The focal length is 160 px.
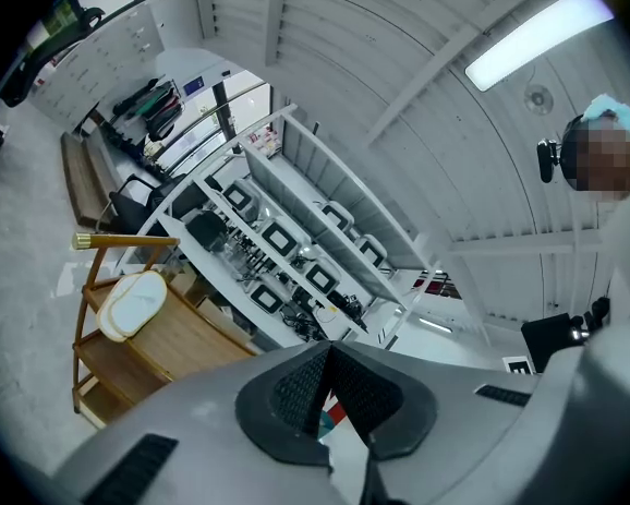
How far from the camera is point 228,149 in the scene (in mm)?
1058

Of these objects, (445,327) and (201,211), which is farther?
(445,327)

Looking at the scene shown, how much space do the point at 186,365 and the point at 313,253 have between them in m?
1.514

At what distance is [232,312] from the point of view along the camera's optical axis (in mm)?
1119

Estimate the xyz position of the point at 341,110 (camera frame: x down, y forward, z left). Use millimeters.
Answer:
(-1875, 1805, -317)

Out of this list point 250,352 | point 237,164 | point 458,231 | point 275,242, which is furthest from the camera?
point 237,164

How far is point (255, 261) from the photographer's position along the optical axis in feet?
15.999

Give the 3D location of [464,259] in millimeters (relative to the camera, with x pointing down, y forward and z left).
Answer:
(74, 2084, -2417)

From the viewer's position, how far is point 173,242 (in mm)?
489

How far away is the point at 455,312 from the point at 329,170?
4805mm

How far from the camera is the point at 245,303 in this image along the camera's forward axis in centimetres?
109.8

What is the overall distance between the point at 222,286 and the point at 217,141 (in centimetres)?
587.7

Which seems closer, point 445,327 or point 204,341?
point 204,341

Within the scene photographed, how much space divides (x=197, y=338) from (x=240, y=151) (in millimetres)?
6822

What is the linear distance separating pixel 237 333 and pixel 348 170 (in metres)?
1.438

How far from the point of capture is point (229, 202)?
4.056 ft

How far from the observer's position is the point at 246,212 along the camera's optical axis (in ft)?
4.136

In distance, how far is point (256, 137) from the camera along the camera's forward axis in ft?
3.671

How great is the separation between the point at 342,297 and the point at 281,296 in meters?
0.545

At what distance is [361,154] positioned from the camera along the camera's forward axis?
193.2 cm

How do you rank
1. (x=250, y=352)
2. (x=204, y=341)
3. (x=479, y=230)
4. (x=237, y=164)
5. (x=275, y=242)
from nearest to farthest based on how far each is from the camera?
(x=204, y=341), (x=250, y=352), (x=275, y=242), (x=479, y=230), (x=237, y=164)

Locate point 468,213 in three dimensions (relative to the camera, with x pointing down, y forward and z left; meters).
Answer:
(-0.527, 1.577, -1.904)
